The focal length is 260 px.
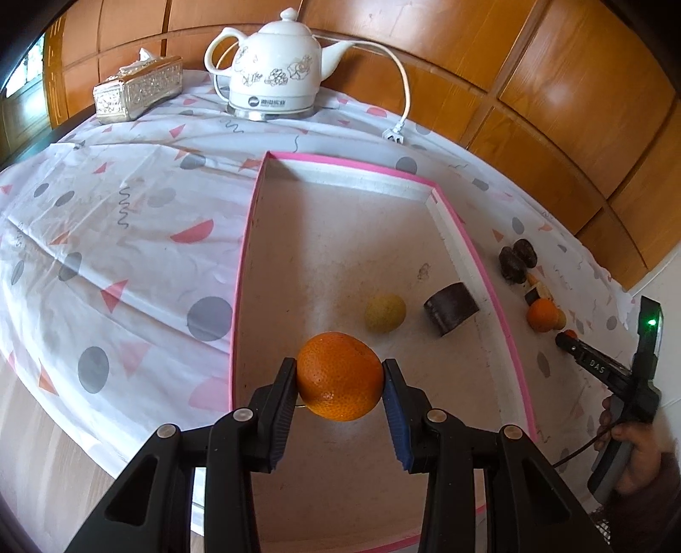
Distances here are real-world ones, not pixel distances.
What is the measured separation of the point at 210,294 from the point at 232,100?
1.157 feet

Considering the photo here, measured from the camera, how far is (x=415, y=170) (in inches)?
12.23

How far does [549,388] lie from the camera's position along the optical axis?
0.650 ft

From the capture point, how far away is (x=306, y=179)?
0.24 meters

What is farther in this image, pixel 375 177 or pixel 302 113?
pixel 302 113

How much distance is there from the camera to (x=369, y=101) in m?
0.40

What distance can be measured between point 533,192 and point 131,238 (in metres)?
0.68

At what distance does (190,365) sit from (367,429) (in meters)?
0.11

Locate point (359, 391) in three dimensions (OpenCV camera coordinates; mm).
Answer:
(9, 39, 101)

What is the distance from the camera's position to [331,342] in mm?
115

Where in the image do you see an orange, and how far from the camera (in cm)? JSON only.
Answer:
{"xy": [339, 377], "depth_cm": 10.2}

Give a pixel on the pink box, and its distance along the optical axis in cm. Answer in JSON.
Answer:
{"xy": [477, 266], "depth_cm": 20.5}

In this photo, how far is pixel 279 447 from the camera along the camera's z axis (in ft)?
0.24

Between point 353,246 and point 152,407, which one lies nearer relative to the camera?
point 152,407

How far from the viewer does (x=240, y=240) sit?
18.8cm

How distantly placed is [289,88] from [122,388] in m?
0.40

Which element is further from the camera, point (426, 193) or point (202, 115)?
point (202, 115)

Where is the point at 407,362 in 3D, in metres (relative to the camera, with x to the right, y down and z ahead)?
(0.046, 0.044, 0.167)

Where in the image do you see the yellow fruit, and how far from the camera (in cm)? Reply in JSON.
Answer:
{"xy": [385, 313], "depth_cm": 15.8}

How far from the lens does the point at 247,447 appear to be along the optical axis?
0.07 m
